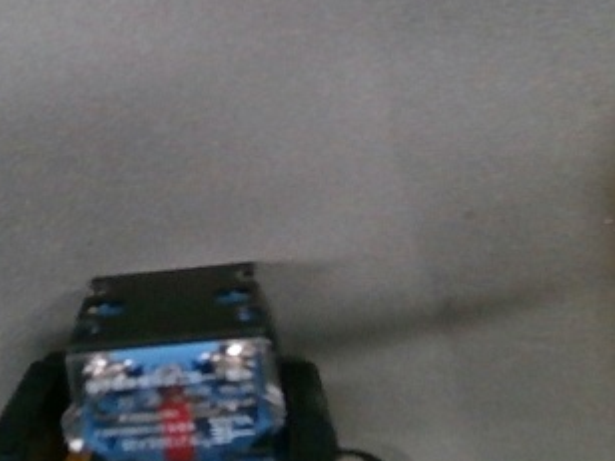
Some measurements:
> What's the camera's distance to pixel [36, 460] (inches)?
about 5.4 inches
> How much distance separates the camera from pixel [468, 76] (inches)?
about 5.8 inches
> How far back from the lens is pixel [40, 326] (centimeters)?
about 15.3 centimeters
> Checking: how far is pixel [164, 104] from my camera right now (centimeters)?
about 14.0 centimeters
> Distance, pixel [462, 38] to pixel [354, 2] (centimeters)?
about 2.1 centimeters
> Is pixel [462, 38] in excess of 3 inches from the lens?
yes
